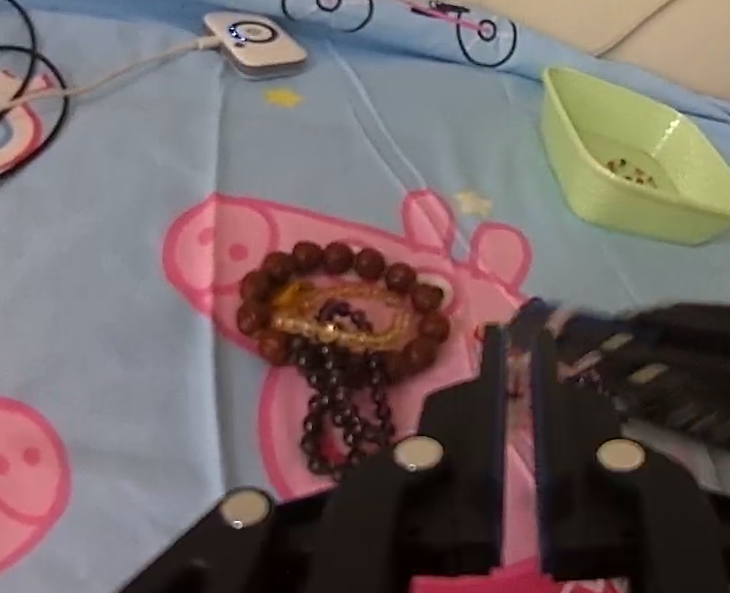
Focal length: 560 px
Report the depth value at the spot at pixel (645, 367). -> Its depth is about 0.18 m.
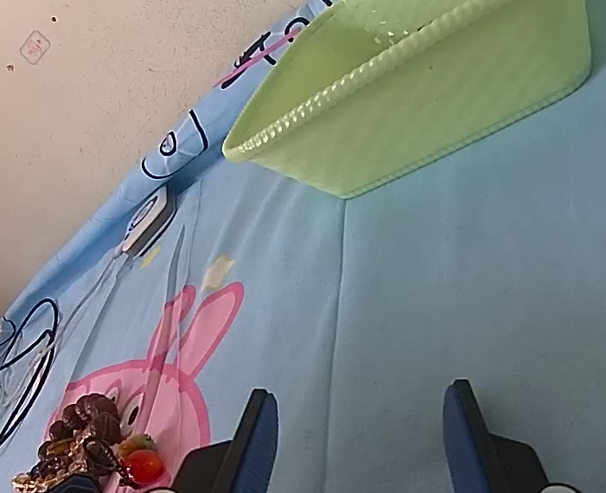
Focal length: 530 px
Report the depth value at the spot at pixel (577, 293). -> Its depth is about 0.12 m.
